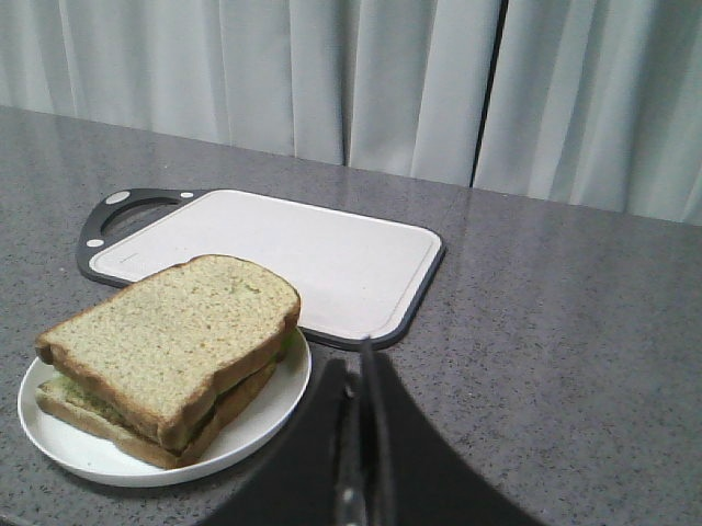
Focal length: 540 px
What's the depth to the point at [117, 316]? Use cm.
34.4
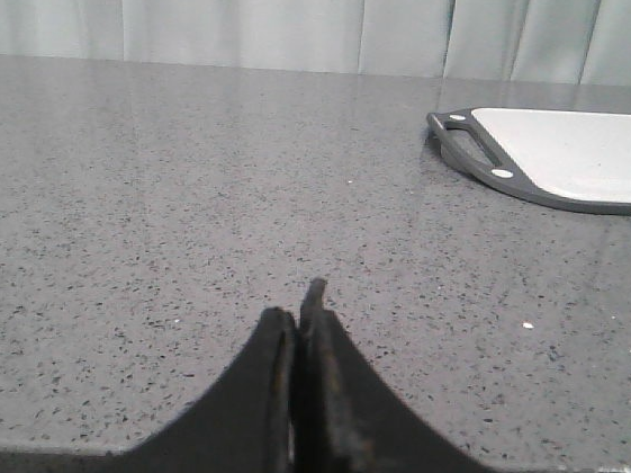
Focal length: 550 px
What's the depth to the point at [579, 235]? Use cm.
34.1
